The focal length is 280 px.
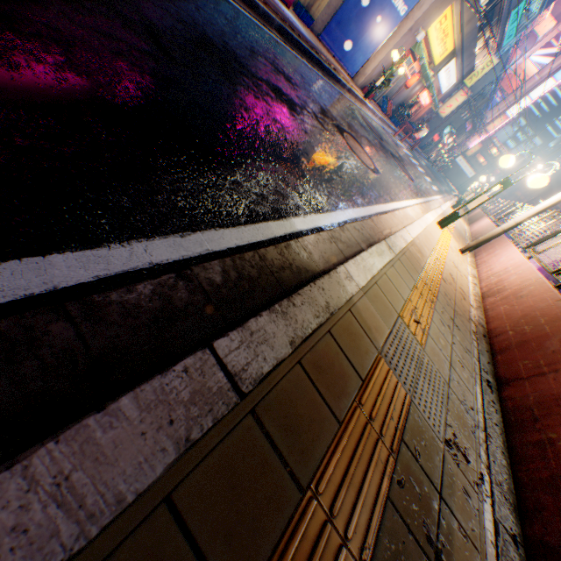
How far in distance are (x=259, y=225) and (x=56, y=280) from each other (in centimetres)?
128

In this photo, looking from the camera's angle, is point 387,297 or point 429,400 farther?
point 387,297

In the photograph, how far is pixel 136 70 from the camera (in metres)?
2.01

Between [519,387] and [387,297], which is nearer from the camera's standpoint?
[387,297]

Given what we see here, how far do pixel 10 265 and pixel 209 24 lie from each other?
4.45 m

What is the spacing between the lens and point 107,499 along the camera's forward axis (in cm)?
63

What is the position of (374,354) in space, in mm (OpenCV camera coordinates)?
(585, 460, 1741)

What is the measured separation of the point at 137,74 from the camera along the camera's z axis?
1.99 meters

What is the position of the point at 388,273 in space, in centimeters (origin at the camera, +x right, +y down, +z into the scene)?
(105, -7, 273)

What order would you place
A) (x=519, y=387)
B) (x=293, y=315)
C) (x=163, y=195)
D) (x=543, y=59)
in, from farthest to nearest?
1. (x=543, y=59)
2. (x=519, y=387)
3. (x=163, y=195)
4. (x=293, y=315)

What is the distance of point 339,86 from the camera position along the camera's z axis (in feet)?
36.9

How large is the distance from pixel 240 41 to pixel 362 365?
5.26 meters

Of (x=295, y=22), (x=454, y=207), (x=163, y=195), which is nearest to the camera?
(x=163, y=195)

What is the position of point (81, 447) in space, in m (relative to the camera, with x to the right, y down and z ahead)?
(-0.46, 0.38, 0.64)

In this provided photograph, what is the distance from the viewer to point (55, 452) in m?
0.61

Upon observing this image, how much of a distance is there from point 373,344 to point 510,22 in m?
30.4

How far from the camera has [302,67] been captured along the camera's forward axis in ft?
24.3

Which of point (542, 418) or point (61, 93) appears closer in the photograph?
point (61, 93)

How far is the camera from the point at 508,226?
6773 millimetres

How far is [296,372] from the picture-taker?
4.00 ft

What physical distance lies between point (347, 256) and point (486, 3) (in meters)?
25.1

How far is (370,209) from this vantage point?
439 cm

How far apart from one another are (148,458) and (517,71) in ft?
225
